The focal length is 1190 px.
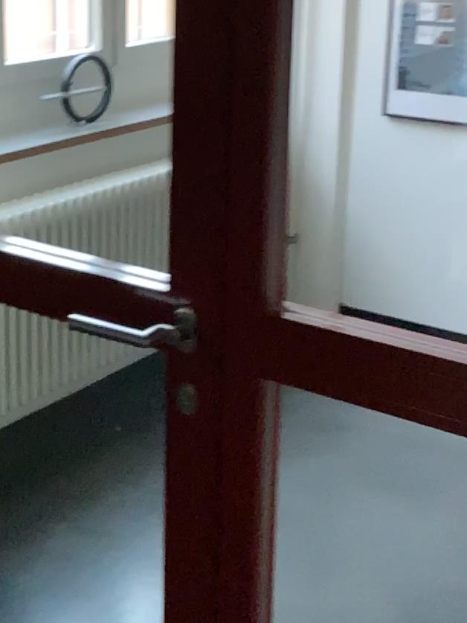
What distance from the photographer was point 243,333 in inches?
61.7

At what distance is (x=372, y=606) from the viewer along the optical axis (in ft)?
9.48

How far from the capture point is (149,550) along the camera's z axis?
307cm

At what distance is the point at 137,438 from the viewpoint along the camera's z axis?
3711mm

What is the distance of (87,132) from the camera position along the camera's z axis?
392 cm

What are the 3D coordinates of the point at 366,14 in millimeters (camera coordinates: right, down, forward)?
(479, -1065, 4253)

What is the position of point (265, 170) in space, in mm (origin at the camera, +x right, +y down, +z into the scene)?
(42, -180, 1528)

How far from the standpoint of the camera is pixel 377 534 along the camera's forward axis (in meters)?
3.19

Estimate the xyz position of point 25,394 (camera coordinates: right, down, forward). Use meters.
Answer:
(-0.62, 0.25, 3.55)

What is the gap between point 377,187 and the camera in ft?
14.6

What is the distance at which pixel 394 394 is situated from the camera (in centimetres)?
149

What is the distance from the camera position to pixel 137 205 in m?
3.74
